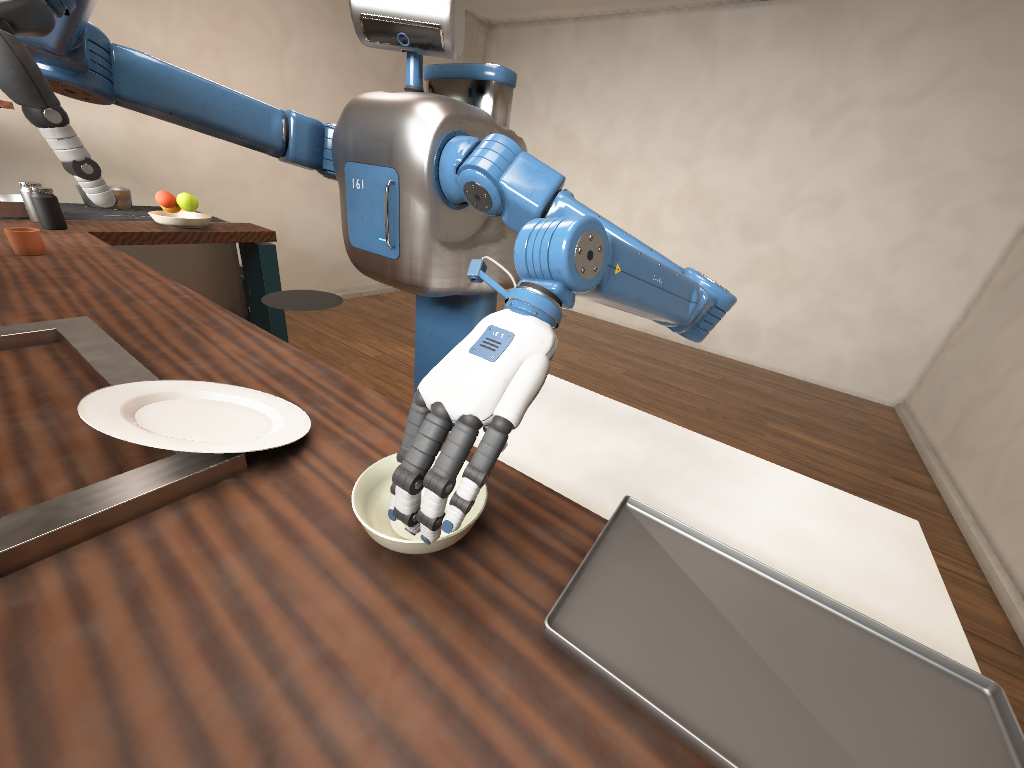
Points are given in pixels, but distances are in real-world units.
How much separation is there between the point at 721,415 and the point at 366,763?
3186mm

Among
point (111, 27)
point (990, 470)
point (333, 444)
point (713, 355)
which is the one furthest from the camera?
point (713, 355)

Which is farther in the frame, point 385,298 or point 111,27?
point 385,298

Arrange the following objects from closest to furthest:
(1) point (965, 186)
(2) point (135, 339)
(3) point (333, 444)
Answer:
(3) point (333, 444), (2) point (135, 339), (1) point (965, 186)

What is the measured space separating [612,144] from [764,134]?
1.44 meters

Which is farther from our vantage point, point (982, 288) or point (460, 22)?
point (982, 288)

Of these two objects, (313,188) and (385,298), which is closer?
(313,188)

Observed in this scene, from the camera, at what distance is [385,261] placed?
0.90m

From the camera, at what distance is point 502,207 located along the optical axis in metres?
0.77

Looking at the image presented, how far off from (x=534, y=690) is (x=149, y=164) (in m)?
3.91

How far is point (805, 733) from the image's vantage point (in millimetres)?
363

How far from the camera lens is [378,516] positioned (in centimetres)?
50.9

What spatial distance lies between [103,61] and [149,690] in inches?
38.20

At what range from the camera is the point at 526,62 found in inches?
177.25

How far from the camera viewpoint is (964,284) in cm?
312.3

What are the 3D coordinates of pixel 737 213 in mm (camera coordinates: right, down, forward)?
(2208, -1669, 3817)

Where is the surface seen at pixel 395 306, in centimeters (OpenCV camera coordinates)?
(-128.6, -85.6, 430.4)

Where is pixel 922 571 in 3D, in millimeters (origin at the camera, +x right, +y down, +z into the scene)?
(701, 320, 665)

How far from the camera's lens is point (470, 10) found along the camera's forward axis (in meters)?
4.30

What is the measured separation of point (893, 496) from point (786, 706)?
9.285ft

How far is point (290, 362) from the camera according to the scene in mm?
882

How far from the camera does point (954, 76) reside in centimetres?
284.3

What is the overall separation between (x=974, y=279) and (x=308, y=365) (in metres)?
4.74
